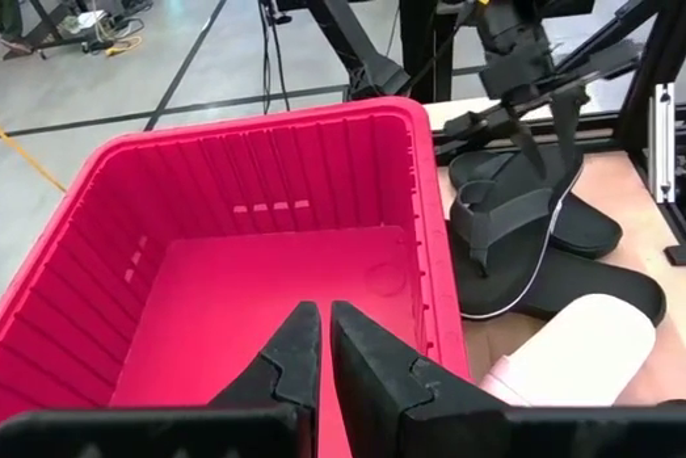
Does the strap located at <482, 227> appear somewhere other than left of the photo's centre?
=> Yes
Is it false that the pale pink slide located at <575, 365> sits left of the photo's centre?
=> Yes
